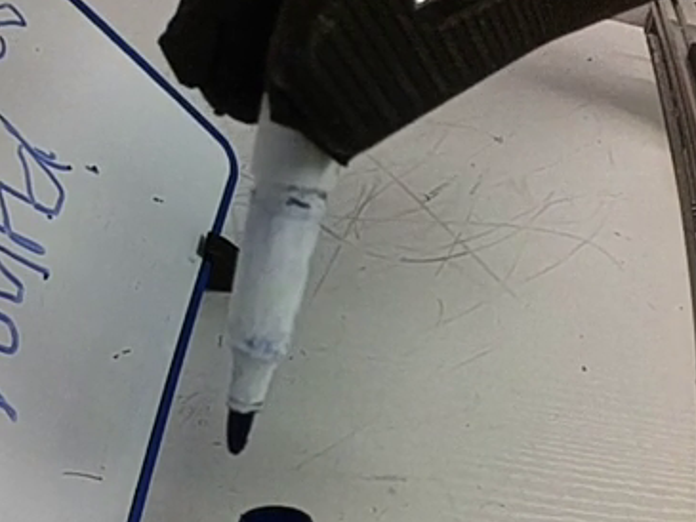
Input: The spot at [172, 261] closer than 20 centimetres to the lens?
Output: no
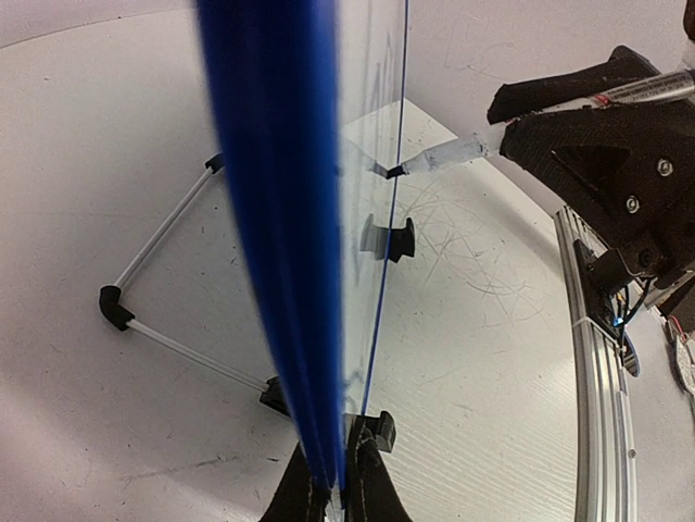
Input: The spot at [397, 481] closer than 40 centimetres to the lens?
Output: yes
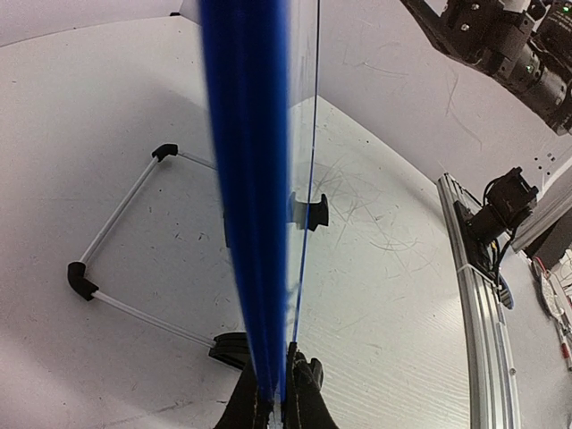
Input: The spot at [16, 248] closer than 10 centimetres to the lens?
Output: no
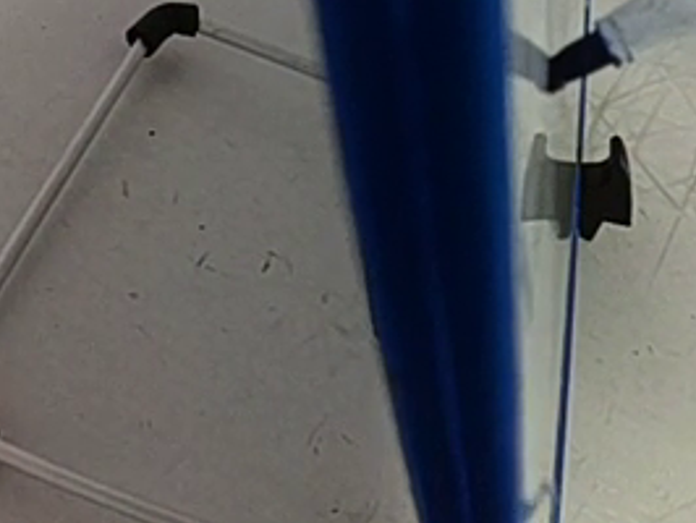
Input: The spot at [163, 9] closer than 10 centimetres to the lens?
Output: no
